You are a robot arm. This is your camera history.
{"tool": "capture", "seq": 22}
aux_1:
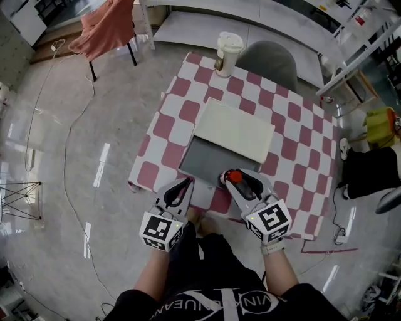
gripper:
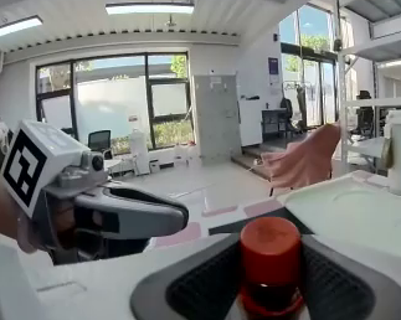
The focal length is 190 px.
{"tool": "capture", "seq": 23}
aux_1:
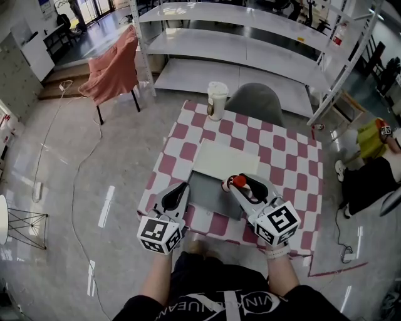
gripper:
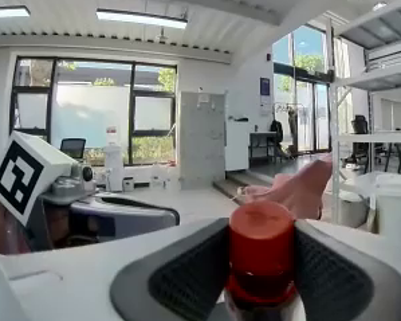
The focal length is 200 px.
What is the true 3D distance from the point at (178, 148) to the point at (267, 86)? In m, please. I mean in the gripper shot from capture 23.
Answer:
2.71 metres
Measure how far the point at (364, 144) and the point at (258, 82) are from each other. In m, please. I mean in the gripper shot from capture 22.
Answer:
3.69 metres
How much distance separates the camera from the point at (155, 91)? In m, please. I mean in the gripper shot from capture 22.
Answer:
4.33 metres
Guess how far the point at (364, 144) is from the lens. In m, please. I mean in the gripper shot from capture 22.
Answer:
1.11 metres
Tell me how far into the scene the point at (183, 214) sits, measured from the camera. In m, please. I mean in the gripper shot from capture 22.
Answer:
0.19 metres
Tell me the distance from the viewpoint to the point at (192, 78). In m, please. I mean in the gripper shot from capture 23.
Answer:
4.24 metres
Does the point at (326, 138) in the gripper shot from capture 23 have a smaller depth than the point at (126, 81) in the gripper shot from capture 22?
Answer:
nope
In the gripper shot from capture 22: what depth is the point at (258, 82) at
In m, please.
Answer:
4.30 metres
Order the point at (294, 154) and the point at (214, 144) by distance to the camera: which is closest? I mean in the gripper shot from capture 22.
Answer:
the point at (294, 154)
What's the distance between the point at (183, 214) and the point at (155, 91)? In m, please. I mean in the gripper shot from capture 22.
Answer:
4.55 metres
